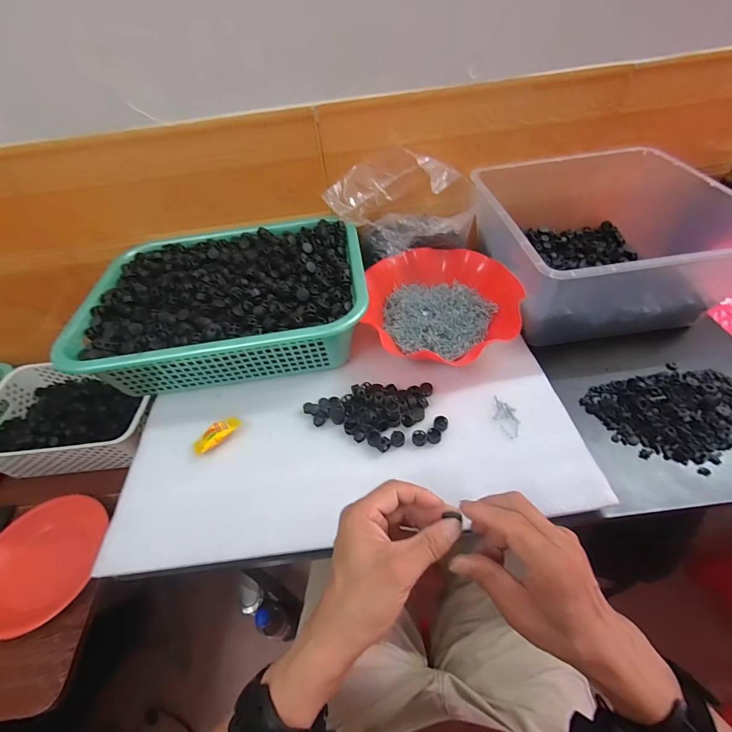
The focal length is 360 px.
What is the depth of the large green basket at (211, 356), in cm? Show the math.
Edges: (51, 350), (367, 302)
Actual span ≈ 47.6 cm
Span in pixels = sqrt((367 - 51)^2 + (350 - 302)^2) = 320 px
Depth = focal length * actual span / span in pixels = 360 * 47.6 / 320 = 53.5 cm
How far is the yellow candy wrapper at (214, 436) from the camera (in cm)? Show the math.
Edges: (195, 454), (236, 417)
Actual span ≈ 6.6 cm
Span in pixels = sqrt((236 - 195)^2 + (454 - 417)^2) = 55 px
Depth = focal length * actual span / span in pixels = 360 * 6.6 / 55 = 43.2 cm
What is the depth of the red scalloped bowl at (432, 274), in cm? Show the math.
Edges: (361, 319), (521, 319)
Actual span ≈ 23.0 cm
Span in pixels = 521 - 361 = 160 px
Depth = focal length * actual span / span in pixels = 360 * 23.0 / 160 = 51.8 cm
